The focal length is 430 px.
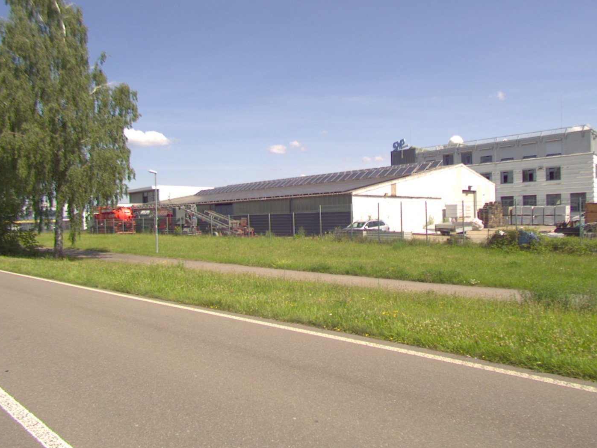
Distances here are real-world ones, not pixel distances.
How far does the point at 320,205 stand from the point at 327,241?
7805 mm

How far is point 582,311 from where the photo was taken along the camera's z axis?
9.25 meters

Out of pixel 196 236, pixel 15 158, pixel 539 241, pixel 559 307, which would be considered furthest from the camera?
pixel 196 236

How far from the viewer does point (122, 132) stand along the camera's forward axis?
26.2 m

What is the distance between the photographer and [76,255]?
1112 inches

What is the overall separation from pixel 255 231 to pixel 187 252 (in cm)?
624

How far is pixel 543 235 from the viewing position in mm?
19165

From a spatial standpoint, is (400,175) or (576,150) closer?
(400,175)

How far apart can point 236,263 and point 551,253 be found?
14.3m

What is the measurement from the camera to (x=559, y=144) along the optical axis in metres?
58.4

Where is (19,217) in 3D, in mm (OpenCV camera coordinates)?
(-15730, -383, 24321)

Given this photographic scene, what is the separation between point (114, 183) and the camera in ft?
75.0

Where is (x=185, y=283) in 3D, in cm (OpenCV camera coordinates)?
(-278, 141, 1059)

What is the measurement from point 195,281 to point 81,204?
46.9 feet

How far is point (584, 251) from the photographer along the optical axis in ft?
57.5

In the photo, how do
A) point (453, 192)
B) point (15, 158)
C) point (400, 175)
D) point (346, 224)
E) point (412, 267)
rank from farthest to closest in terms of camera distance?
point (453, 192) → point (400, 175) → point (346, 224) → point (15, 158) → point (412, 267)

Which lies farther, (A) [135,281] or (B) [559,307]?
(A) [135,281]

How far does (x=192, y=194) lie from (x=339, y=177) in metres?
31.5

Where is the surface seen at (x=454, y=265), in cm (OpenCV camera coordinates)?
(629, 164, 1710)

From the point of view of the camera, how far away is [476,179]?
49577 mm

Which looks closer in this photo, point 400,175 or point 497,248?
point 497,248

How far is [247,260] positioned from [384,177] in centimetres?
2547

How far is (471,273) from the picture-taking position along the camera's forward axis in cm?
1557
